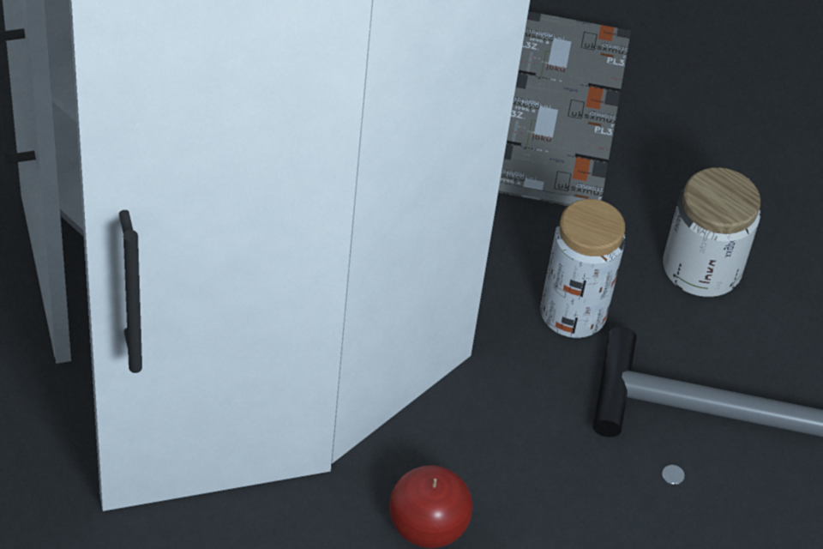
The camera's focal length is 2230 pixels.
Straight-line distance, the hammer at 684,395 to the spot at 397,485? Reply in plain English.
The spot at 397,485 lies at a distance from the hammer at 684,395 of about 1.0 feet.

If I'm looking through this camera, how far away is the jar at 583,268? Reply in plain English.
The camera depth at the jar at 583,268 is 6.7 feet.

What is the depth value of the spot at 411,123? Reply in plain English.
The spot at 411,123 appears at a camera distance of 5.6 feet.

From this vantage point, how far off is the coin at 673,474? Reply in plain English.
The coin at 673,474 lies at roughly 6.7 feet from the camera.

Estimate the true distance between the spot at 333,402 and the spot at 421,415. Reply in plain English.
The Euclidean distance from the spot at 333,402 to the spot at 421,415 measures 0.5 feet.

Camera-to-spot at 421,415 range? Reply in plain English.
The picture puts the spot at 421,415 at a depth of 6.8 feet.

The hammer at 684,395 vs the spot at 224,114: is the first one farther from the camera?
yes

Need depth of the spot at 333,402 from the camera. Reply in plain English.
The spot at 333,402 lies at roughly 6.3 feet from the camera.

